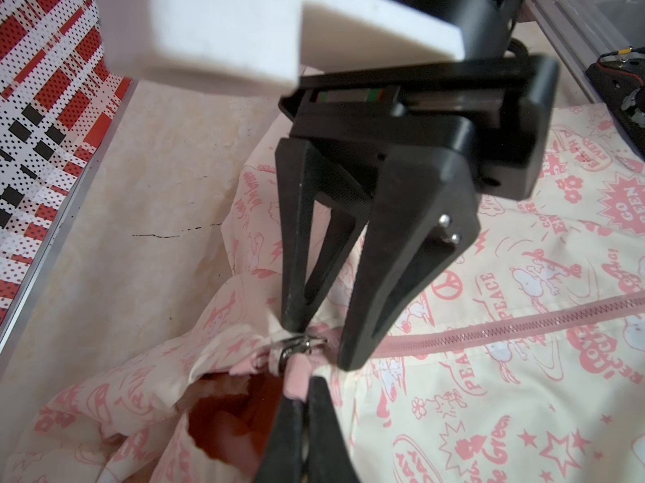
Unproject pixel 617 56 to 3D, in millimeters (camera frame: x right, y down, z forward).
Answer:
(398, -235, 394)

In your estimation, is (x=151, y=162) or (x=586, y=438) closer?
(x=586, y=438)

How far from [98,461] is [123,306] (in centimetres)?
14.4

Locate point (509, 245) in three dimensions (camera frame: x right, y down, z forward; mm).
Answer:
(189, 3, 291)

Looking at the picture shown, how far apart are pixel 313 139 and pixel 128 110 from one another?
0.51 metres

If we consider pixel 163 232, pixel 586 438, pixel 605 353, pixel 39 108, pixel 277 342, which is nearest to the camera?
pixel 277 342

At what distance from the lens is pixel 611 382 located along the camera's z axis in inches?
9.28

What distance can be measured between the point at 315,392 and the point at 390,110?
88mm

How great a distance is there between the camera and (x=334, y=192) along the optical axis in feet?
0.41

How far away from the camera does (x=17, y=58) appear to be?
0.34 m

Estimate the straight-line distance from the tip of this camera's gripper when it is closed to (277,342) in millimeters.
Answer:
27

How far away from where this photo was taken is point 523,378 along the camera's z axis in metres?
0.24

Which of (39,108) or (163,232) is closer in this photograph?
(163,232)

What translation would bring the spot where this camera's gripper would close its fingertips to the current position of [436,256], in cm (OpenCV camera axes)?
(5.5, -4.3, 2.4)

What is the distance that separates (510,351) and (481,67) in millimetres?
249

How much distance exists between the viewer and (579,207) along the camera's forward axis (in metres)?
0.31

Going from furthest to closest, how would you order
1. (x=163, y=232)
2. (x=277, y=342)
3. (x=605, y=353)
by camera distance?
1. (x=163, y=232)
2. (x=605, y=353)
3. (x=277, y=342)

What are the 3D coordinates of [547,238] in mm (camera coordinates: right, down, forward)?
(226, -3, 291)

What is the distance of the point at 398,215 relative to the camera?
8.7 cm

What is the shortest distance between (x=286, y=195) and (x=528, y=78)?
81 mm

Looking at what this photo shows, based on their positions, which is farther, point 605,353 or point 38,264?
point 38,264

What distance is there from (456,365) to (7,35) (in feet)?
2.13

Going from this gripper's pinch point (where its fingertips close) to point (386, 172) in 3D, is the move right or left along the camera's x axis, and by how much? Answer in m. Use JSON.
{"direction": "right", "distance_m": 0.027}

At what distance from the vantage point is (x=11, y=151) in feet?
1.10

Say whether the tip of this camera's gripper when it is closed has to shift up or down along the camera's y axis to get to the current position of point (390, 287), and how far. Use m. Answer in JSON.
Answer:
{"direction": "up", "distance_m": 0.035}

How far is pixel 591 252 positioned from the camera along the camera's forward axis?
0.925 feet

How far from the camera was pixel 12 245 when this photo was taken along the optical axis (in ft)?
1.10
